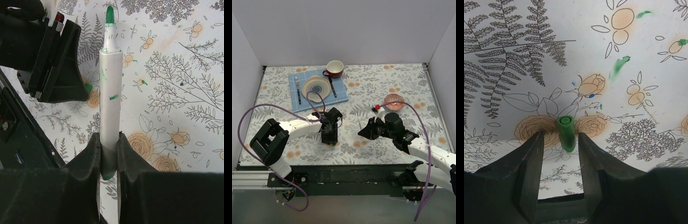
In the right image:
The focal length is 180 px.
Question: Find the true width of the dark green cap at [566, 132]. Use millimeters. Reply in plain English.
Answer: The estimated width of the dark green cap at [566, 132] is 12 millimeters.

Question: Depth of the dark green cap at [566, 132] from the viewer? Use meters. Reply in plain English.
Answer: The dark green cap at [566, 132] has a depth from the camera of 0.142 meters.

